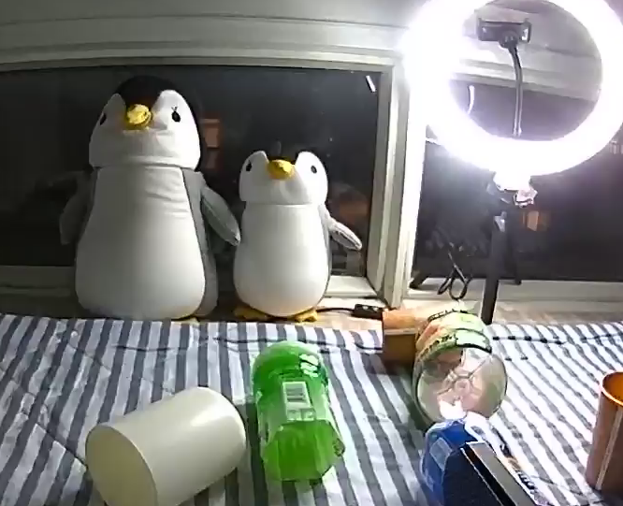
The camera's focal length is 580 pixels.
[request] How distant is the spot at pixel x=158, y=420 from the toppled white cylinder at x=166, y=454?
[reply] 0.027 m
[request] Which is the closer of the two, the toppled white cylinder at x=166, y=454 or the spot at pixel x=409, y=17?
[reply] The toppled white cylinder at x=166, y=454
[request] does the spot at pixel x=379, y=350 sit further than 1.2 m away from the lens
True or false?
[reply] False
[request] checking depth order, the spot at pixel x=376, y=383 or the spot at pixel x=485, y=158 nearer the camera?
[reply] The spot at pixel x=376, y=383
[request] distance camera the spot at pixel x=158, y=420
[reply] 0.372 m
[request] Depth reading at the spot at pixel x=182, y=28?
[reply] 0.679 m
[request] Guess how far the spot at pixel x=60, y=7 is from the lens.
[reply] 0.644 m
